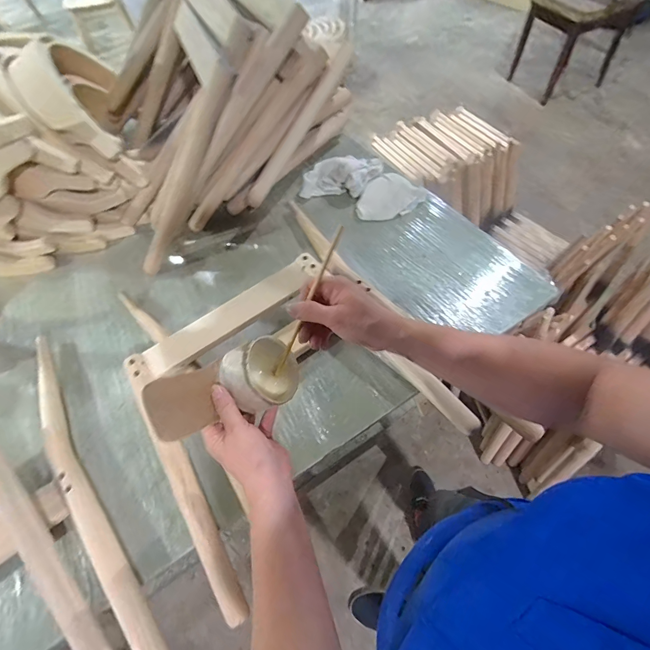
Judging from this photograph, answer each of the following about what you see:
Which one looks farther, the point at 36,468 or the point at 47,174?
the point at 47,174

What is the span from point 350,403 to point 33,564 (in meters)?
0.491

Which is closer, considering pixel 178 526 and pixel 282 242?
pixel 178 526

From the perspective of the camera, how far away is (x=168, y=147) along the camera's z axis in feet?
2.401

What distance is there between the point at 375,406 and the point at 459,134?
1496 mm

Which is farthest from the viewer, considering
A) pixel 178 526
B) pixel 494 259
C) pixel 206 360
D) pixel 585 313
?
pixel 585 313

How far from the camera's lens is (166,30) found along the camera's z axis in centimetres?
76.3

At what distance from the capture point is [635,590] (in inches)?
7.21

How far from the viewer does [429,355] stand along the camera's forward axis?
0.380 meters

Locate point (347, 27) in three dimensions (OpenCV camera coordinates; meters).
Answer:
(0.135, -1.851, 2.306)

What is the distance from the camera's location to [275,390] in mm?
421

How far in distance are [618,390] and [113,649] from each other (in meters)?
0.636

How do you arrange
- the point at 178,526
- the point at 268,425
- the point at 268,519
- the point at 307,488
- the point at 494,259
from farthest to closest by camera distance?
the point at 307,488, the point at 494,259, the point at 178,526, the point at 268,425, the point at 268,519

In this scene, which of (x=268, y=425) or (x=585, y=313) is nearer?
(x=268, y=425)

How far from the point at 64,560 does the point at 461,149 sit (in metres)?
1.773

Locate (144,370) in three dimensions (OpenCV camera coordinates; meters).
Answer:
(-0.305, 0.078, 0.597)

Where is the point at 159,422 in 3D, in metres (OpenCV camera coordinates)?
(-0.156, 0.092, 0.333)

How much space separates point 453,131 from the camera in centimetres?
164.0

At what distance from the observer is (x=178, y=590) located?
112.2 cm

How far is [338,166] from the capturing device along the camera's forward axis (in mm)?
877

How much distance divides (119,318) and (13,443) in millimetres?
276

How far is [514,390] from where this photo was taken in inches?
14.82

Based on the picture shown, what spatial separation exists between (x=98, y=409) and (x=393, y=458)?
1.018m
